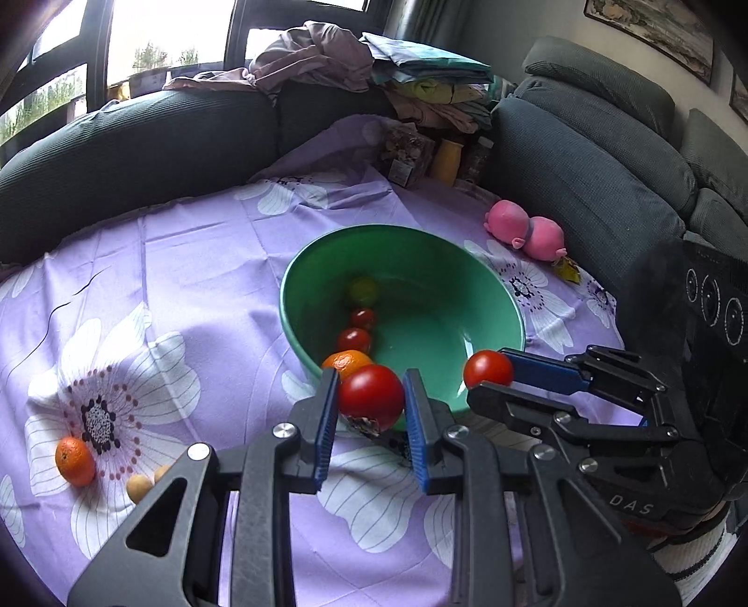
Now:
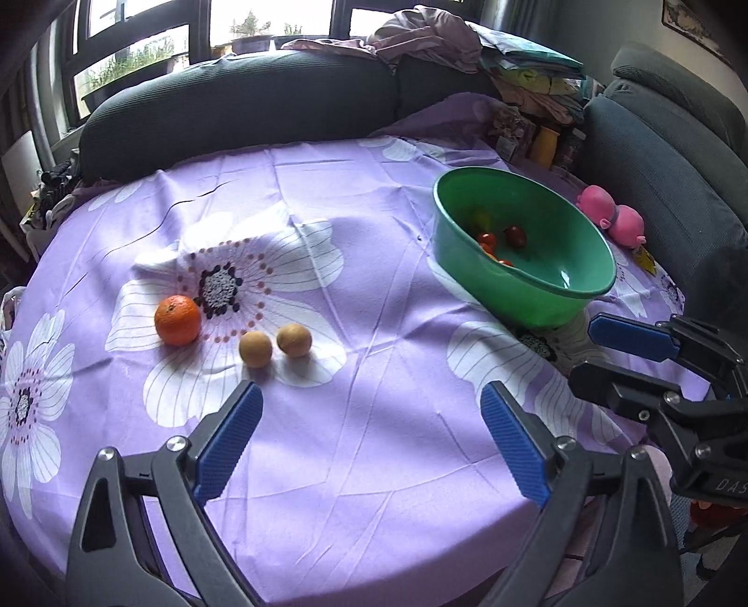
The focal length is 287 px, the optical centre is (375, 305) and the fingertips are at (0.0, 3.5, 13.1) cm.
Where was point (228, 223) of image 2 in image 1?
[96, 340]
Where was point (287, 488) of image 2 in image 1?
out of view
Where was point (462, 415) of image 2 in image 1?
[340, 551]
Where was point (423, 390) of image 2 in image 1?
[297, 527]
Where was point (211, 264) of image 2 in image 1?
[86, 398]
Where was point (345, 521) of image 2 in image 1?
out of view
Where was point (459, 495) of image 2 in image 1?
out of view
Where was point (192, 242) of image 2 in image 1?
[67, 370]
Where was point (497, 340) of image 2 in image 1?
[368, 474]
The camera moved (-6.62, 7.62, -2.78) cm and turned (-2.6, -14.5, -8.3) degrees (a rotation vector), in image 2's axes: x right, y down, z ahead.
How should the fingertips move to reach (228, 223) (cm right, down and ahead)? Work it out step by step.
Match in image 1: (96, 340)
Lens distortion: too large to triangulate
Depth by eye ≈ 27.5 cm
Right of the camera ≈ -16.0 cm
Down from the camera ≈ -9.0 cm
Offset = (right, down, depth) - fingertips = (-16.0, -9.0, 27.5) - (0.0, 3.5, 13.1) = (-16.0, -12.5, 14.4) cm
If I closed now, would that point be between the fingertips? no
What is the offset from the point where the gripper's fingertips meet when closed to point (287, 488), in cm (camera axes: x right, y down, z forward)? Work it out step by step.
Match in image 1: out of view, so can't triangulate
Depth by eye ≈ 14.2 cm
Right of the camera ≈ -5.3 cm
Down from the camera ≈ 11.1 cm
Offset = (right, down, depth) - fingertips = (-5.3, 11.1, 14.2) - (0.0, 3.5, 13.1) = (-5.3, 7.6, 1.1) cm
If I closed now, would that point be between the fingertips? no
